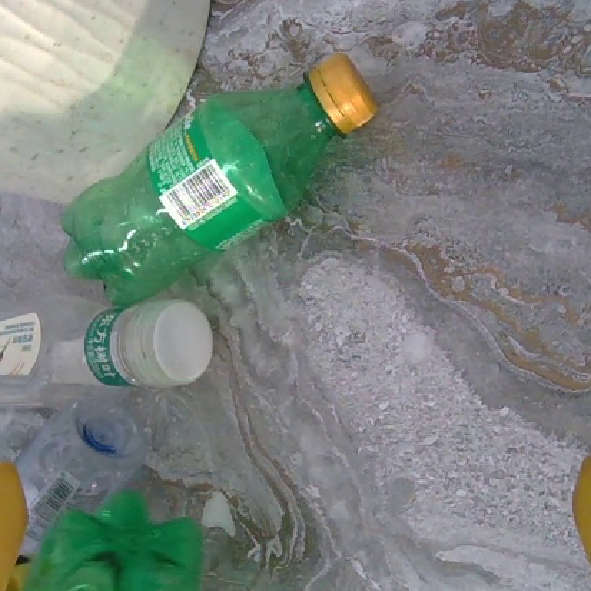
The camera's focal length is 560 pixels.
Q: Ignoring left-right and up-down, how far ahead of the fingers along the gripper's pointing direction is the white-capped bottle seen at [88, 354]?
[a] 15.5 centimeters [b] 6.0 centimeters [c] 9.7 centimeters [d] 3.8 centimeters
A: [a] 15.5 centimeters
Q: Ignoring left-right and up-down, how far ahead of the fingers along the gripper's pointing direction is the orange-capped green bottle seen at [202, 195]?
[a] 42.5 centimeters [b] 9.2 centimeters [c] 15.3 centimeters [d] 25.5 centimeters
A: [c] 15.3 centimeters
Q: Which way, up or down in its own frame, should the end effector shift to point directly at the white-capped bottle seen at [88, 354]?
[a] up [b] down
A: [b] down
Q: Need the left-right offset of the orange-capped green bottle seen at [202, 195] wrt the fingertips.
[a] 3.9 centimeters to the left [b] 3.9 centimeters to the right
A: [a] 3.9 centimeters to the left
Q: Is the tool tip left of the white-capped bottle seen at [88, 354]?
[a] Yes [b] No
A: [b] No
